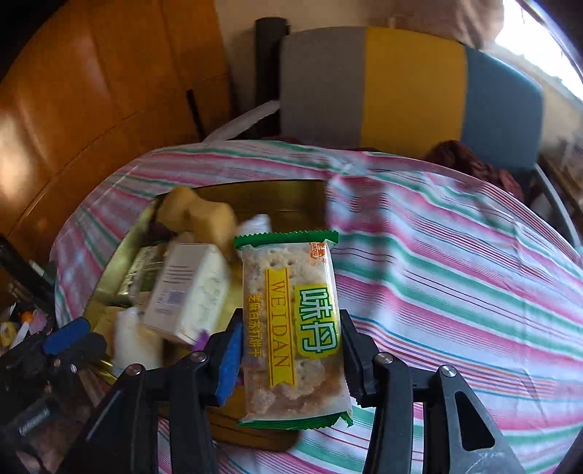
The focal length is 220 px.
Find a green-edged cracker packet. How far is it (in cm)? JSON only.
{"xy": [296, 387], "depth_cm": 8.8}
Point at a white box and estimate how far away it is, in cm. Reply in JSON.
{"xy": [193, 282], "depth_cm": 18.6}
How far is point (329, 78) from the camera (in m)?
0.659
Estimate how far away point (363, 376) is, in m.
0.070
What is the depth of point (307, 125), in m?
0.842
